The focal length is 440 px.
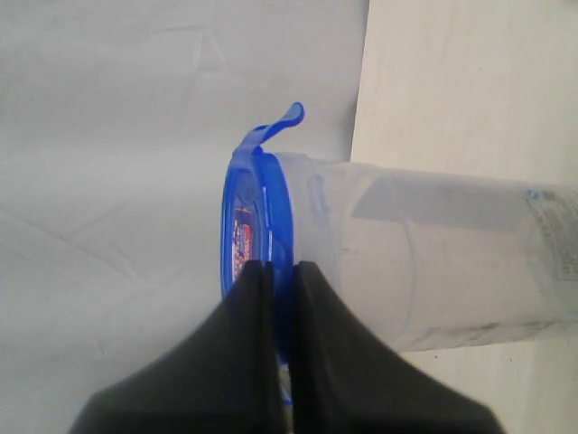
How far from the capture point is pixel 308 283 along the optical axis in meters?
0.10

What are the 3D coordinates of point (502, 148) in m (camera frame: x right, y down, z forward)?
(0.136, -0.030, 0.282)

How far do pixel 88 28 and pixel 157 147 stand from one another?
0.14m

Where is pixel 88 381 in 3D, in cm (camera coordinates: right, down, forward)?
(-21.5, 20.0, 48.8)

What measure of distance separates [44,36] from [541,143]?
1.489 ft

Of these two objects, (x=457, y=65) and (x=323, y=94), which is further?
(x=323, y=94)

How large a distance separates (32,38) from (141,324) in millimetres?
317

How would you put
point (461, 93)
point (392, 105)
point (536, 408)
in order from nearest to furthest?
point (536, 408), point (461, 93), point (392, 105)

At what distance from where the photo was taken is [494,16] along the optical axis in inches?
11.58

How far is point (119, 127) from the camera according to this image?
1.553ft

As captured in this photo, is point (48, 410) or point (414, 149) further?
point (48, 410)

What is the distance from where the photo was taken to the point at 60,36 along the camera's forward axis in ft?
1.49

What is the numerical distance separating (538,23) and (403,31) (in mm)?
162

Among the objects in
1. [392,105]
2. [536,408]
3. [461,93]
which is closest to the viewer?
[536,408]

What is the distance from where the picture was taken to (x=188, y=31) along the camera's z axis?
0.48 m

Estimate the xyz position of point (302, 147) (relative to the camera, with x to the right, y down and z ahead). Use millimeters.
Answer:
(18, -58, 522)

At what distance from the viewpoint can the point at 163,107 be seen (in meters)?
0.48

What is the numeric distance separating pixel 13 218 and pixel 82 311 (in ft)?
0.39

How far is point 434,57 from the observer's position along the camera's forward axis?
0.36 meters

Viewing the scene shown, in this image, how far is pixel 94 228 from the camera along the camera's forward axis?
47.6 cm

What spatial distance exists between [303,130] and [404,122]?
0.483 ft

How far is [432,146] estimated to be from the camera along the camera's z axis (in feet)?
1.17

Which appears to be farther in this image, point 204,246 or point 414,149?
point 204,246
